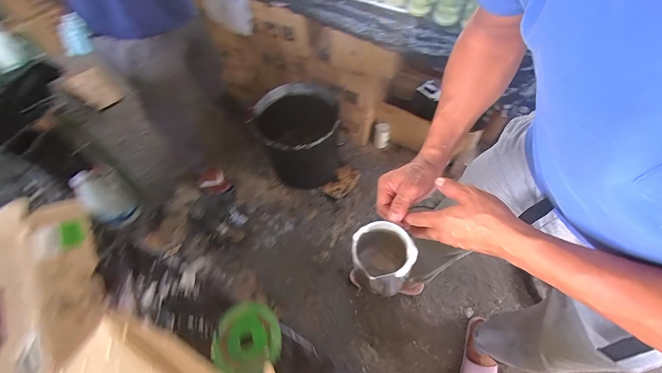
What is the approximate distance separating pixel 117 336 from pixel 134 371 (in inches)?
1.66

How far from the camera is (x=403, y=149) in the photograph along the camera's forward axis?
58.51 inches

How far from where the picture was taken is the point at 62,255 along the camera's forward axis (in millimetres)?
431

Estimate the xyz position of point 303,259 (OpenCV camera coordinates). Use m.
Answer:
(-0.109, 0.288, 1.224)

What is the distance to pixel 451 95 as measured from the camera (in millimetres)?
476

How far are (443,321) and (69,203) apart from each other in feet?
3.68

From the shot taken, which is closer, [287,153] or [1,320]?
[1,320]

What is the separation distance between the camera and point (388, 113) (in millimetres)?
1371

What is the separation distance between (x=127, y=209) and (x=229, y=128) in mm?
600

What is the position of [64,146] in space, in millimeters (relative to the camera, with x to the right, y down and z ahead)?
(-888, -132, 1028)

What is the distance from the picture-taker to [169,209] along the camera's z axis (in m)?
1.34

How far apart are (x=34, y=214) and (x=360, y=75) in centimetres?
112.6

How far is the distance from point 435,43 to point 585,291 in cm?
77.4

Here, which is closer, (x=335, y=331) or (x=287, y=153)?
(x=335, y=331)

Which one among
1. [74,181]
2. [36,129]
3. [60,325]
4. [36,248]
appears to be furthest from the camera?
[74,181]

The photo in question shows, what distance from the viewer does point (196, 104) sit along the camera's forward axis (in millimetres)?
1332

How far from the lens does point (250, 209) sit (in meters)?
1.34

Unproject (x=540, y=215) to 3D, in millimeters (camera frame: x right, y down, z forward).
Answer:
(323, 44, 476)

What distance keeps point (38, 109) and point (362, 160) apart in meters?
1.13

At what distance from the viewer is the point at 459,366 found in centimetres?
101.3

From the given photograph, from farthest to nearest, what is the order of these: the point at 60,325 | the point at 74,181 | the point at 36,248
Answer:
the point at 74,181 > the point at 36,248 > the point at 60,325

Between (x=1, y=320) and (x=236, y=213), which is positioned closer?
(x=1, y=320)

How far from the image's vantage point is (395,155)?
1480 mm
